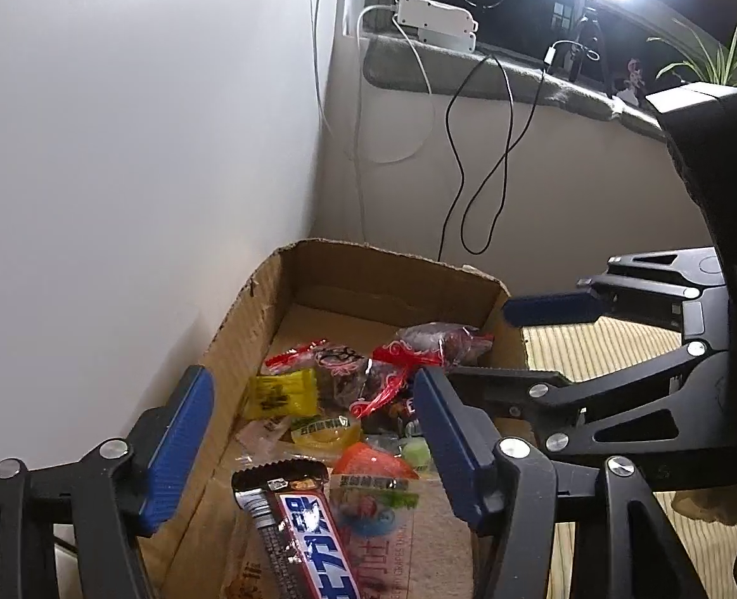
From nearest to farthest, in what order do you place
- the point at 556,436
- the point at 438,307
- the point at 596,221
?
1. the point at 556,436
2. the point at 438,307
3. the point at 596,221

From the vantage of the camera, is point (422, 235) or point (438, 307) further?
point (422, 235)

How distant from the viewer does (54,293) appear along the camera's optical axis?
0.351 ft

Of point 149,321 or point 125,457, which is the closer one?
point 125,457

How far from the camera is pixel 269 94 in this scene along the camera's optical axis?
0.980 feet

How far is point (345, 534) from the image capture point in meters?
0.139

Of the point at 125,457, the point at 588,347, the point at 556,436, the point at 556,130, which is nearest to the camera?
the point at 125,457

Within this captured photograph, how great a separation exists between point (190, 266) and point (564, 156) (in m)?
0.593

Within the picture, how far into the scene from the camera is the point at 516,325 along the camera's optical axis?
200mm

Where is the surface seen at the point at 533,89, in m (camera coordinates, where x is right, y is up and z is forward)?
(0.267, 0.314, 0.502)

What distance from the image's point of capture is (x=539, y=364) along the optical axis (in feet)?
1.005

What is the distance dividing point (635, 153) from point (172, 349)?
2.403 ft

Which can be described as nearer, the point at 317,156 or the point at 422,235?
the point at 317,156

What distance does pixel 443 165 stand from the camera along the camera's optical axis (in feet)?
1.994

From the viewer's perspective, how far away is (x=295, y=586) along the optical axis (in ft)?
0.373

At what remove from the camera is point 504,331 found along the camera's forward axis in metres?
0.257

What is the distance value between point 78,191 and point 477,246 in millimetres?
654

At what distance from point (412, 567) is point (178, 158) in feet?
0.767

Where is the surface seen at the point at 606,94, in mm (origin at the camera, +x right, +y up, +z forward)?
(484, 379, 582)

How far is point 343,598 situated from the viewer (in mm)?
114

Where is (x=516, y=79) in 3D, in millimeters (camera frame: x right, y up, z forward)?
(238, 326, 498)

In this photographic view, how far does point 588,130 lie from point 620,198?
14.5cm

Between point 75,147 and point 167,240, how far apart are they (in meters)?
0.093
